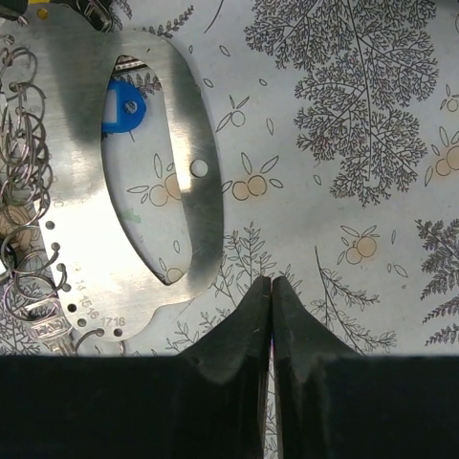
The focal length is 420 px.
**Is the blue tag narrow enough for the fingers, given they open to 7 millimeters?
[1] No
[2] Yes**
1

**which direction does the blue tag have to move sideways to be centered in the pic?
[1] left
[2] right**
2

